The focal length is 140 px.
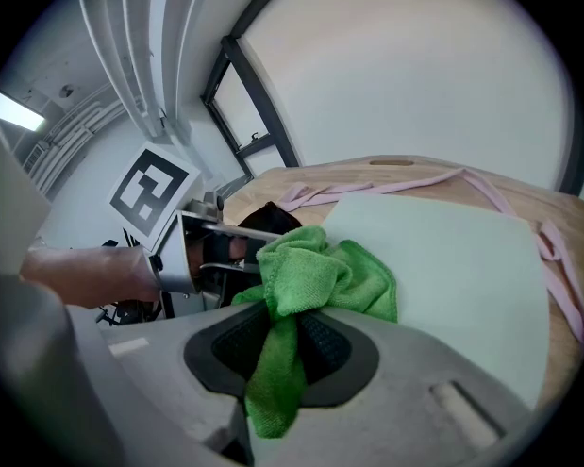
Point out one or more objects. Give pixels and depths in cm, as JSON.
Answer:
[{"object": "bunched green cloth", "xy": [322, 275], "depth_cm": 9.7}]

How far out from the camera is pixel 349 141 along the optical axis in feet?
2.338

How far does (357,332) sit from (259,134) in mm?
1507

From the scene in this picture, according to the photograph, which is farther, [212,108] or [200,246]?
[212,108]

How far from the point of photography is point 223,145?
1478 millimetres

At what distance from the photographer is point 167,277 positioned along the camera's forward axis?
7.9 centimetres

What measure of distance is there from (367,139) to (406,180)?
0.574 metres

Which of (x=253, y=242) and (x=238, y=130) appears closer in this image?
(x=253, y=242)

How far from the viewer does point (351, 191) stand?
11.45 inches

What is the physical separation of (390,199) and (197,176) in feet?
0.661

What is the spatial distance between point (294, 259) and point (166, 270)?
0.091 m

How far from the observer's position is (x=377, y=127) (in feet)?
1.811

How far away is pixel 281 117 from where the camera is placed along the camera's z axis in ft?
2.897

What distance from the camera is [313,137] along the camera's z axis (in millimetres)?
857

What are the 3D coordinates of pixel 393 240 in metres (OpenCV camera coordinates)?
(0.095, 0.006, 0.118)

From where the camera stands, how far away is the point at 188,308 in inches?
3.79

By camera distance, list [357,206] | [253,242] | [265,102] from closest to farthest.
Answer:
[253,242] → [357,206] → [265,102]

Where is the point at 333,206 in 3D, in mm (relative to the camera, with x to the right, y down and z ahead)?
(87, -57, 290)
